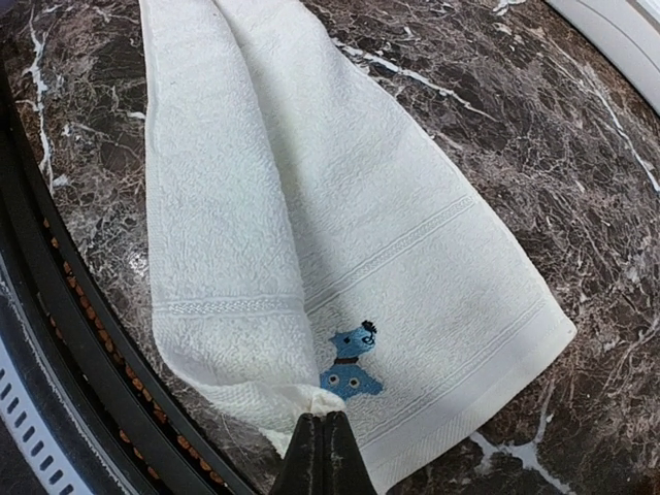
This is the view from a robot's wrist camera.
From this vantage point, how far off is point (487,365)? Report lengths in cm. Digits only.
15.7
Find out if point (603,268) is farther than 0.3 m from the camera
No
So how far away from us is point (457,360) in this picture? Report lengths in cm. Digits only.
15.7
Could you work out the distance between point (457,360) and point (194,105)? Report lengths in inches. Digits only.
6.9
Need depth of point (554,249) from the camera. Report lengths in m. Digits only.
0.172
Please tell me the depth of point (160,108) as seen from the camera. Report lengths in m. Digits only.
0.150
